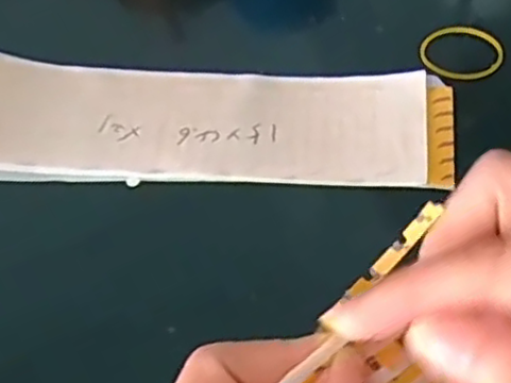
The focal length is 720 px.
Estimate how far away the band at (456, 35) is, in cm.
44.7
